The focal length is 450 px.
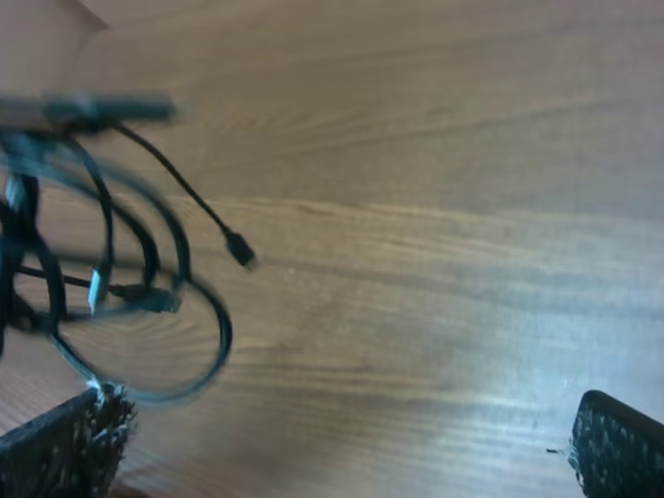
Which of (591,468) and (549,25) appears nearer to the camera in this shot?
(591,468)

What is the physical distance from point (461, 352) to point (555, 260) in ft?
0.36

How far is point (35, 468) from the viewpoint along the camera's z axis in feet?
0.24

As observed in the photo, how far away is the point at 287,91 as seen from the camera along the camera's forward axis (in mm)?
612

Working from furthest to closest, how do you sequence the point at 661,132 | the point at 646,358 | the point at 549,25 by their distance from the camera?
the point at 549,25 > the point at 661,132 > the point at 646,358

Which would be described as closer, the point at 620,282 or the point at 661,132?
the point at 620,282

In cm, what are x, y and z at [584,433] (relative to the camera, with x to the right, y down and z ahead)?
(5.2, 3.8, 8.9)

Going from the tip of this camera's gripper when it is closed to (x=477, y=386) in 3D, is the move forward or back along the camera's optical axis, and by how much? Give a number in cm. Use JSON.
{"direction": "forward", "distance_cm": 26.7}

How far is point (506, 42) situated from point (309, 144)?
251 millimetres

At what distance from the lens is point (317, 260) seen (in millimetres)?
485

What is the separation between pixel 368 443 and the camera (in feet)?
1.28

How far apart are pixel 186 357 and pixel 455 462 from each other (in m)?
0.32

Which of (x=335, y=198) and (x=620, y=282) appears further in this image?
(x=335, y=198)

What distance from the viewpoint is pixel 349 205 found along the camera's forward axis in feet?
1.61

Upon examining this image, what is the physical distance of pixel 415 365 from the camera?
1.290ft

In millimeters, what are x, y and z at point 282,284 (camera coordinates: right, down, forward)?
(-53, 38, 495)

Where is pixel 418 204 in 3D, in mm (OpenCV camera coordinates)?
(88, -46, 451)

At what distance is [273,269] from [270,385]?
0.13 m

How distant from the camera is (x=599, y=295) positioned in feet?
1.12

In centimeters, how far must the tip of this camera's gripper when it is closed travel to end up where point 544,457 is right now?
29.8

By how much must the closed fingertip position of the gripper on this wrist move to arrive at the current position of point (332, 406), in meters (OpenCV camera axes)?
(-0.004, 0.111, 0.323)

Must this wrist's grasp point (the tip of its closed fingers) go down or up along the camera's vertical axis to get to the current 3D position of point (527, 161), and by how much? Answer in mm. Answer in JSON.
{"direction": "up", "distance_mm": 117}

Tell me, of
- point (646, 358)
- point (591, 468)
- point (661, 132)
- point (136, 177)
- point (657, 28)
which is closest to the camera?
point (591, 468)

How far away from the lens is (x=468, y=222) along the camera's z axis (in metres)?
0.42

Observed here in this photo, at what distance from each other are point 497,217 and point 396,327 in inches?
5.42

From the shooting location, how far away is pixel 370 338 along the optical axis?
0.42 meters

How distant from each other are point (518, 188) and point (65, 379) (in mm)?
607
